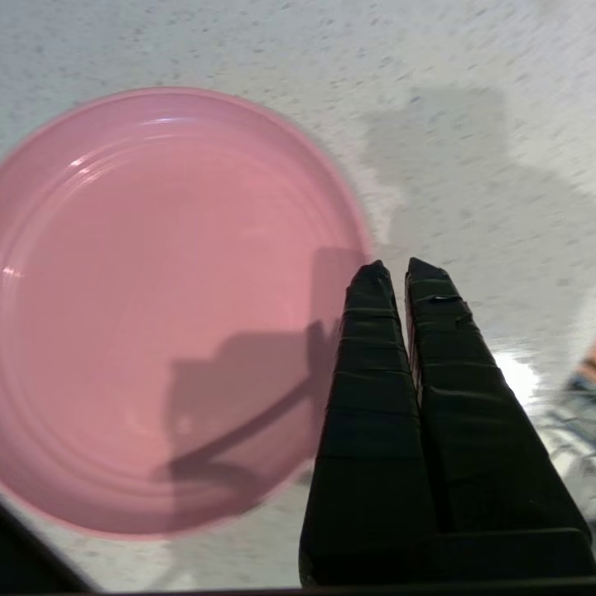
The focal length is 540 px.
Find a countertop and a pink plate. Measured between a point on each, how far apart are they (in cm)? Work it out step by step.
Countertop: pixel (530, 100), depth: about 27.6 cm
Pink plate: pixel (140, 305), depth: about 26.1 cm
Offset across the image: about 22.2 cm
Depth offset = 27.6 - 26.1 = 1.5 cm
Total distance = sqrt(offset across the image^2 + depth offset^2) = sqrt(22.2^2 + 1.5^2) = 22.3 cm
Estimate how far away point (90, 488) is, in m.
0.241
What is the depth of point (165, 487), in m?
0.241
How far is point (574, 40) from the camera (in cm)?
27.9
